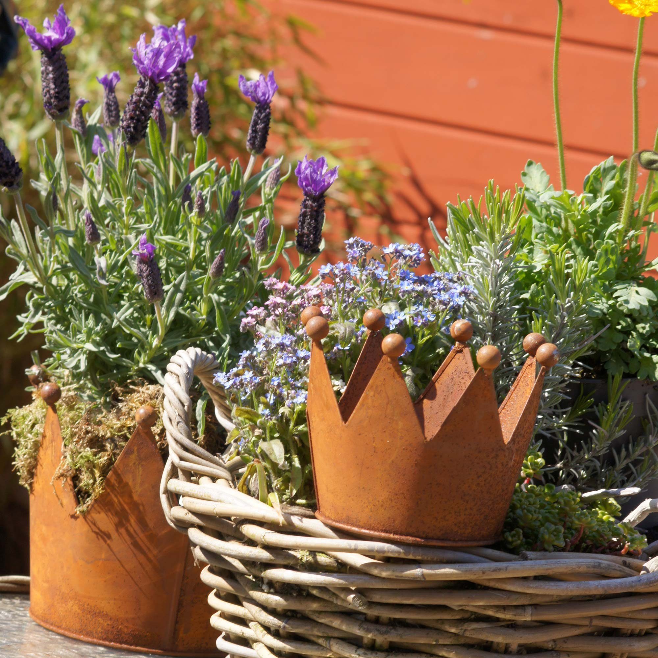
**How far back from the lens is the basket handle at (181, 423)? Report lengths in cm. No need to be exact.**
I'd estimate 65 centimetres.

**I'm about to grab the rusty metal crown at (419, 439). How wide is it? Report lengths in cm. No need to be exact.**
12 centimetres

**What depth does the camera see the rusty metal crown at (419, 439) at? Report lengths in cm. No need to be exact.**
Somewhere near 57 centimetres.

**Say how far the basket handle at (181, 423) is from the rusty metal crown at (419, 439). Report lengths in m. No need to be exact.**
Looks like 0.15 metres.

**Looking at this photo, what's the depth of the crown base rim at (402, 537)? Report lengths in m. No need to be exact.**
About 0.57 metres from the camera.

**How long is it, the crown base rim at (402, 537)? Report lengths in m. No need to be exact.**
0.09 metres end to end.

